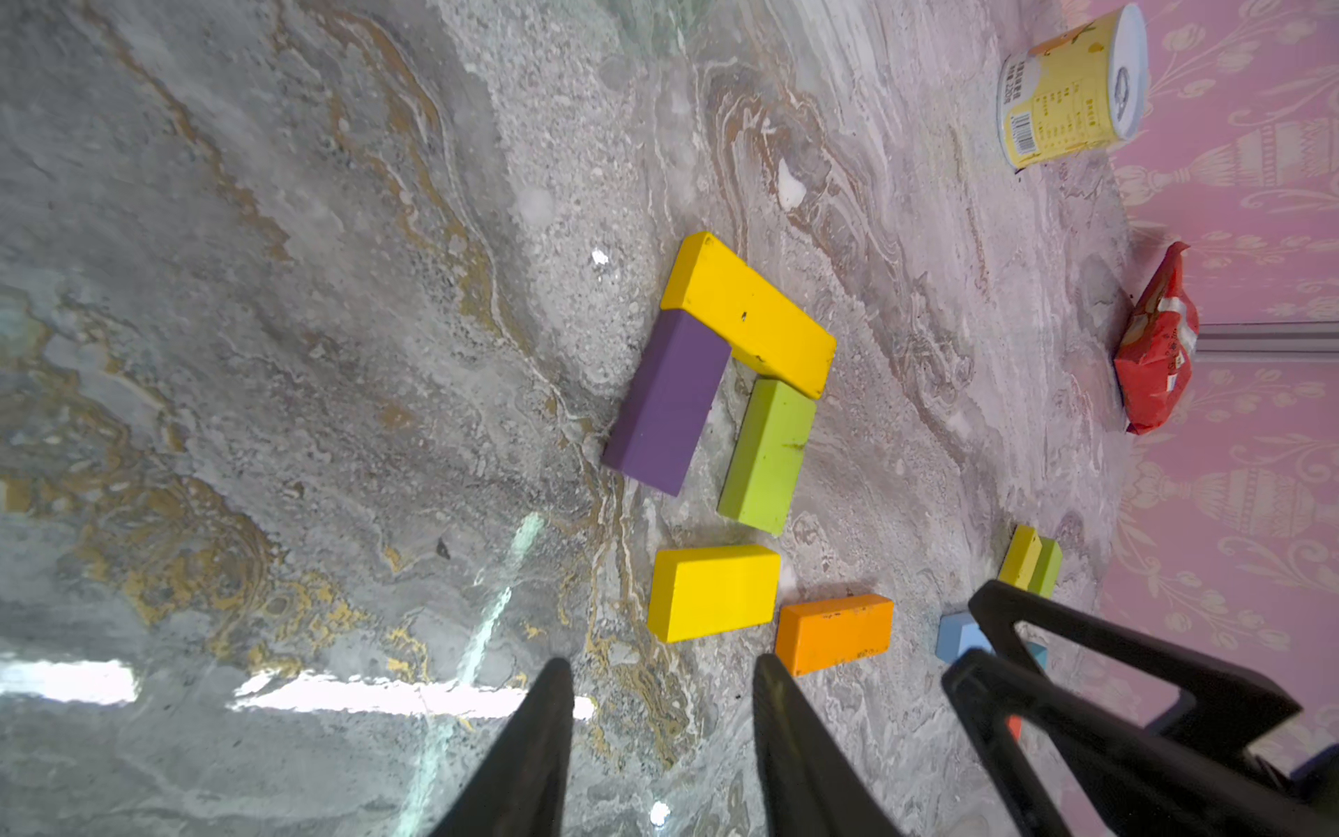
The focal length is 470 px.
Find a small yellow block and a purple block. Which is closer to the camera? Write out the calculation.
Small yellow block: pixel (713, 588), depth ≈ 19.2 cm
Purple block: pixel (667, 405), depth ≈ 17.0 cm
Compare the depths: 17.0 < 19.2
Answer: purple block
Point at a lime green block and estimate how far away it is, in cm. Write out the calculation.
Position in the image: (778, 416)
Edges: (748, 525), (789, 386)
Apparent size = sqrt((789 - 748)^2 + (525 - 386)^2) = 145 px
Physical size ≈ 5.9 cm
Distance = focal length * physical size / apparent size = 470 * 5.9 / 145 = 19.1 cm
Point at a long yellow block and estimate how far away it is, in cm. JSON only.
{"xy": [718, 289], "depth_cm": 18.0}
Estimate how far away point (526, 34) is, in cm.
14.6
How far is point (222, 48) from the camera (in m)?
0.108
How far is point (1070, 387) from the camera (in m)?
0.475
